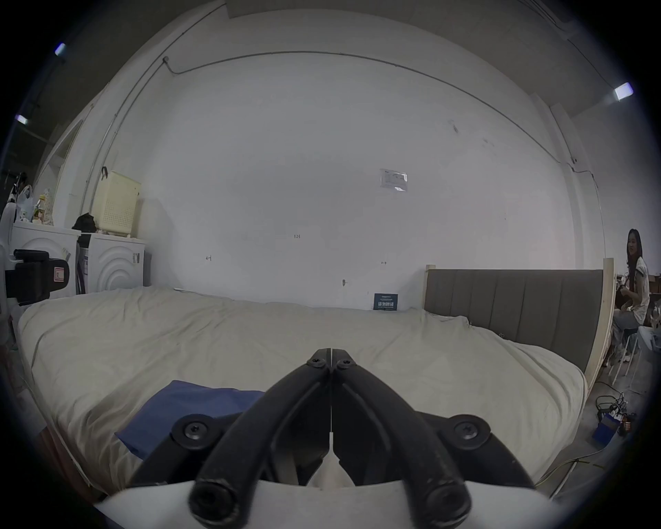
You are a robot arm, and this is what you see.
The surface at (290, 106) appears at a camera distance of 130.6 centimetres.
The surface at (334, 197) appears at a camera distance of 131.8 centimetres.
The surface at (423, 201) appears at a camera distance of 137.0 centimetres.
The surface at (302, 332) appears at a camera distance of 71.4 centimetres.
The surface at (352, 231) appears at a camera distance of 132.2 centimetres.
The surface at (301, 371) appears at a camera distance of 8.2 centimetres.
